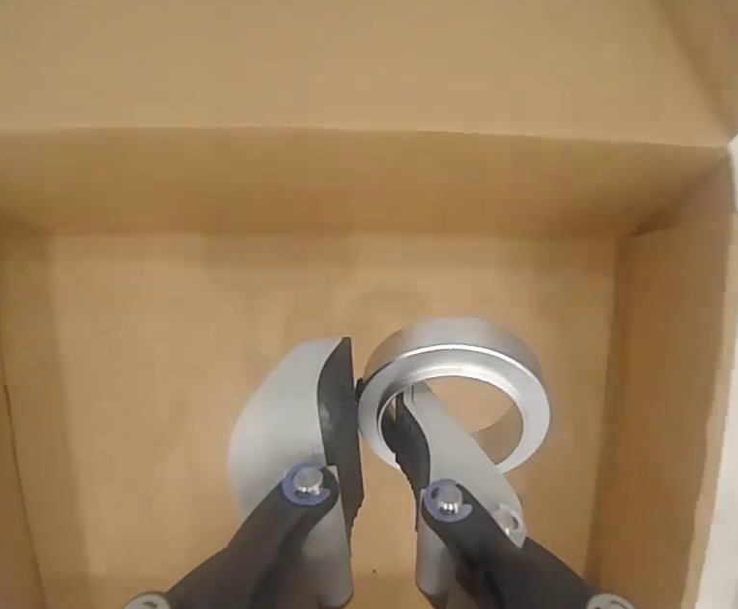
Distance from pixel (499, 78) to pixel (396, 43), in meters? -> Best guess: 0.039 m.
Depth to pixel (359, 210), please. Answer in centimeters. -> I'd estimate 21.0 cm.
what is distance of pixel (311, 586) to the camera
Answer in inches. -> About 3.2 in from the camera.
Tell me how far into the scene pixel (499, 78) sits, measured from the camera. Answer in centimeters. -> It's about 17.4 cm away.
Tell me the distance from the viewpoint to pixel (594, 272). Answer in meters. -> Around 0.224 m.
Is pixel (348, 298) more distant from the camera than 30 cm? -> No
